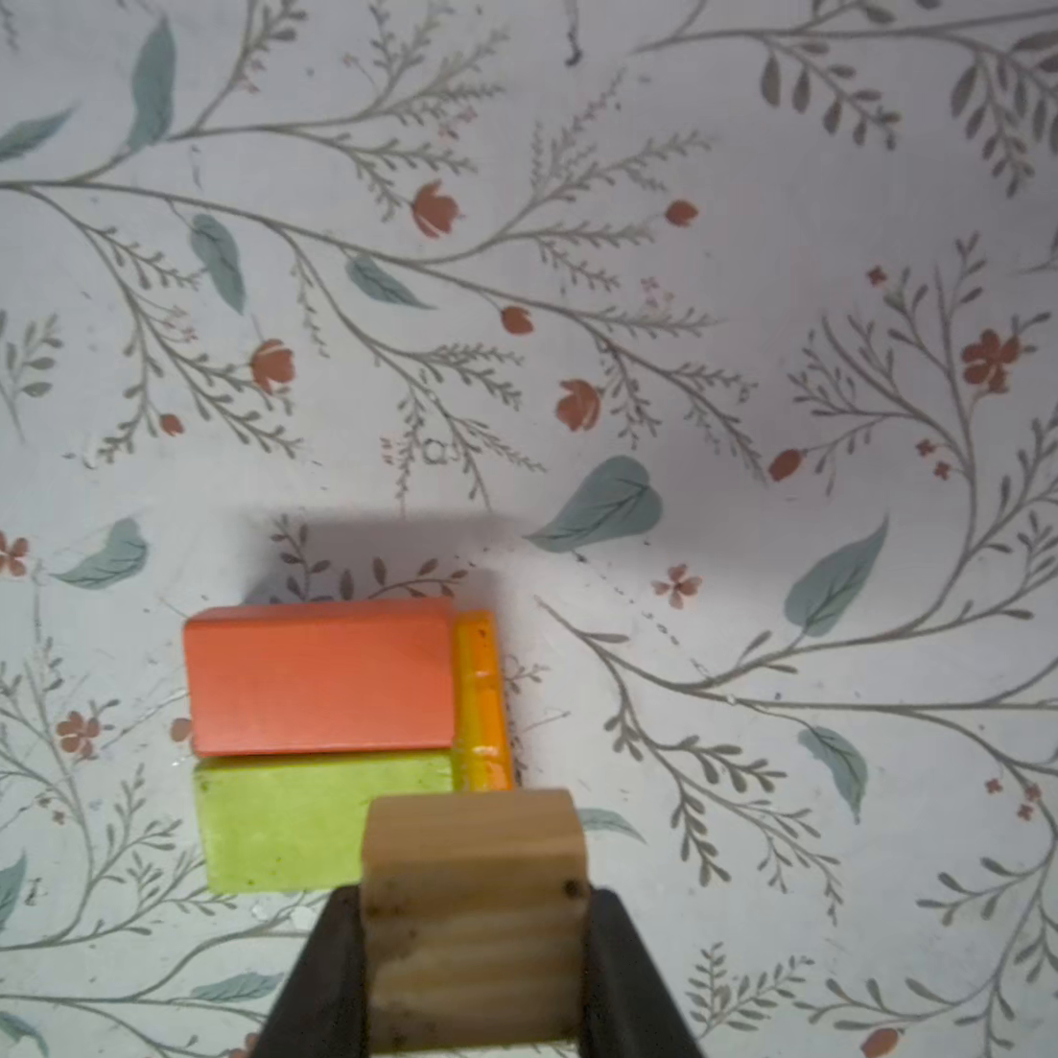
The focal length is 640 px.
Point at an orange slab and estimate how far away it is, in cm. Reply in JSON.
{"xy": [307, 677], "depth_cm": 14.2}
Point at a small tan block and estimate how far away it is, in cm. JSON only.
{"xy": [474, 860], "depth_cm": 8.3}
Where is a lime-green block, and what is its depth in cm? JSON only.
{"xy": [282, 809], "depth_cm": 14.6}
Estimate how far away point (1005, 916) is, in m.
0.171
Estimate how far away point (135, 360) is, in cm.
16.5
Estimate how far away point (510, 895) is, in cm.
8.3
